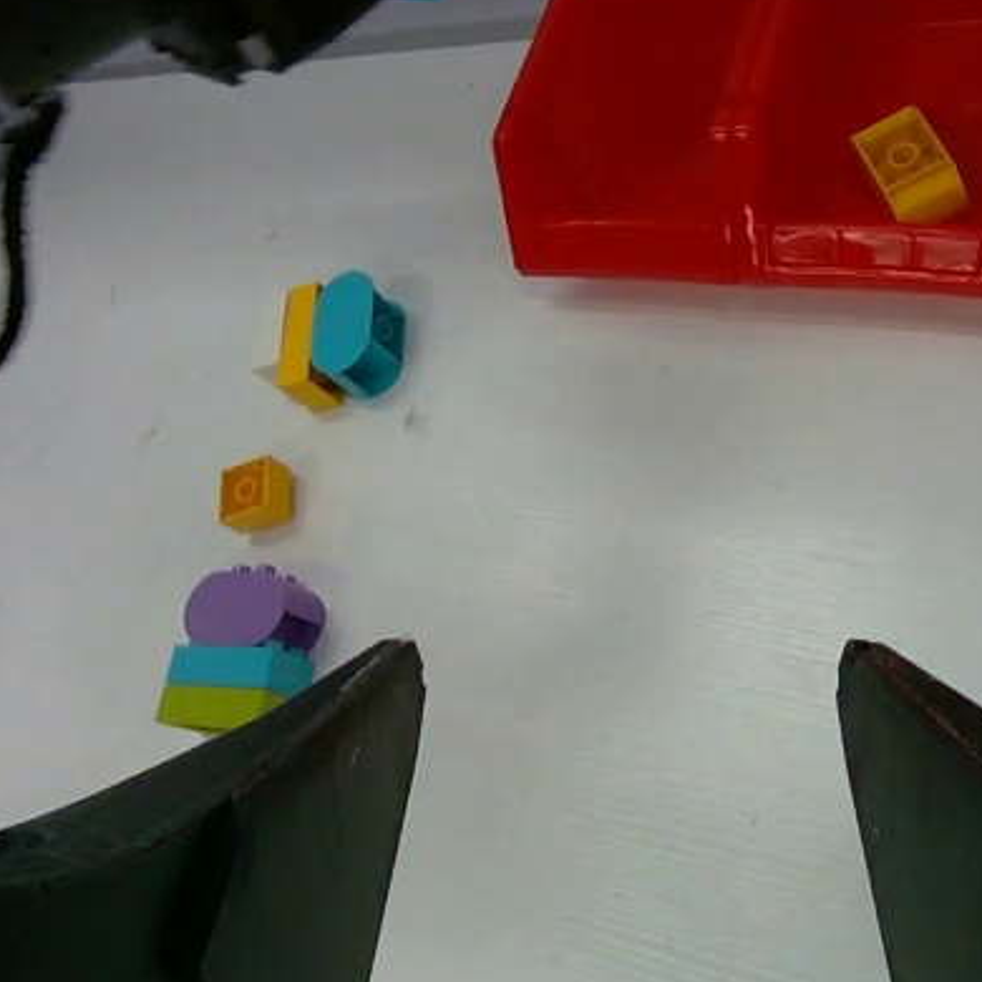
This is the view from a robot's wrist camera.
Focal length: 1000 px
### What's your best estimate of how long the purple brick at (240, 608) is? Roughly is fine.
0.07 m

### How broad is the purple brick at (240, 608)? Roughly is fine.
0.04 m

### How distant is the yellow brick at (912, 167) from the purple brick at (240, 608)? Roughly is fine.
0.37 m

